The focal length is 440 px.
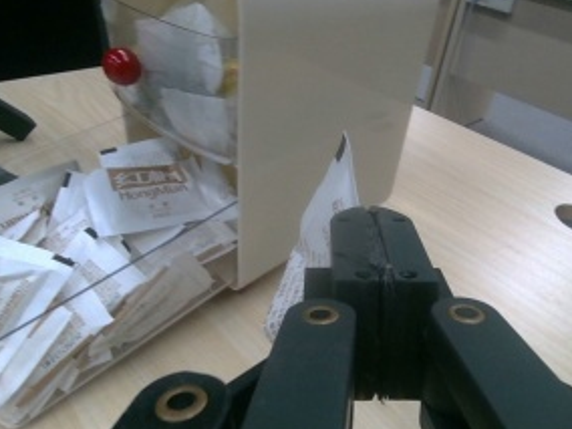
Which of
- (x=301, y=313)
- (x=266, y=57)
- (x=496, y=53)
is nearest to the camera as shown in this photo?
(x=301, y=313)

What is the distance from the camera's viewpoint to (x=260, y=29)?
18.0 centimetres

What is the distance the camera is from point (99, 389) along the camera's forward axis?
230 mm

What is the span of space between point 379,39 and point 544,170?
0.31 metres

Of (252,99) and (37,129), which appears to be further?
(37,129)

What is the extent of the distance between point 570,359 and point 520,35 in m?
1.39

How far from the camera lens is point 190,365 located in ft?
0.80

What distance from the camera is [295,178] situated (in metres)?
0.25

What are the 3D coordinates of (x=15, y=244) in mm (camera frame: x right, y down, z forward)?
(-126, 14, 216)

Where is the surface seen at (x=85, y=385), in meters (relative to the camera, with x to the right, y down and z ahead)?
(-0.101, 0.087, 0.231)

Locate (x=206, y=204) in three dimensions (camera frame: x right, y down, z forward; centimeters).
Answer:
(-4.7, -0.6, 26.6)

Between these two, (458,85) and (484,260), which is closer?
(484,260)

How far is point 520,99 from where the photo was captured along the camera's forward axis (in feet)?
4.67

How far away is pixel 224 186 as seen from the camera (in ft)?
0.87

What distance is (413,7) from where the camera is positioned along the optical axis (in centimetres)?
23.9

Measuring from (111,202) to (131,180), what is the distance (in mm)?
19

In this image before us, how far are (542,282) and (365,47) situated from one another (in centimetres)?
22.1

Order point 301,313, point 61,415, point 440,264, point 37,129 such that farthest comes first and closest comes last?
point 37,129, point 440,264, point 61,415, point 301,313

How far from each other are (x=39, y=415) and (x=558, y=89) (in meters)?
1.56

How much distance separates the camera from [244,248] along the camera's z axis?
24.9cm

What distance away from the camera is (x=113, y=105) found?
0.49 metres

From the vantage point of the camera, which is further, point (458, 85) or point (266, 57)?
point (458, 85)

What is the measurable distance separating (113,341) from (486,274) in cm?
25.1
